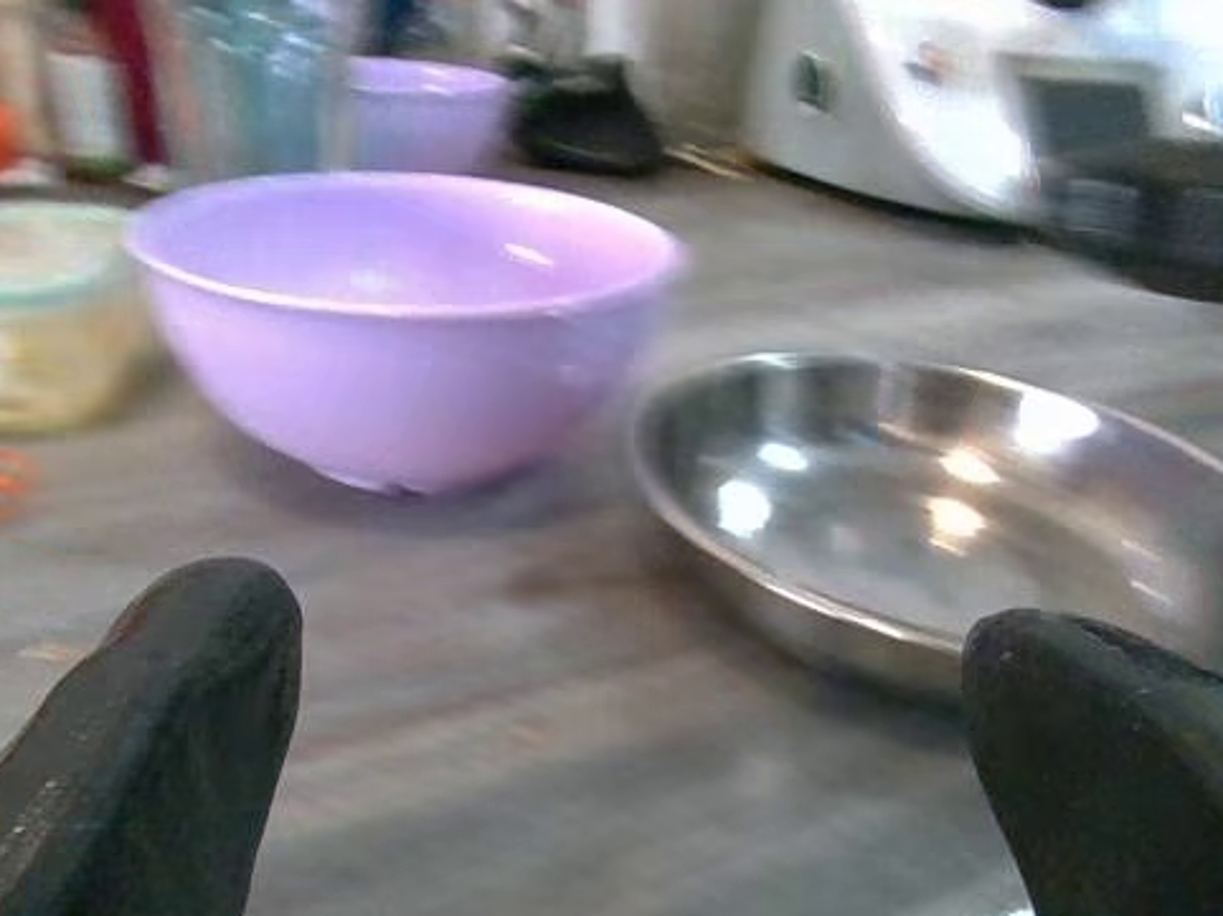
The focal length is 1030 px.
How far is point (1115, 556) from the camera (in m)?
0.257
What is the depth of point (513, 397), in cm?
22.7
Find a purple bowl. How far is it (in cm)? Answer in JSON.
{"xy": [409, 333], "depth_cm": 21.3}
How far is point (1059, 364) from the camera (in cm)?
40.3
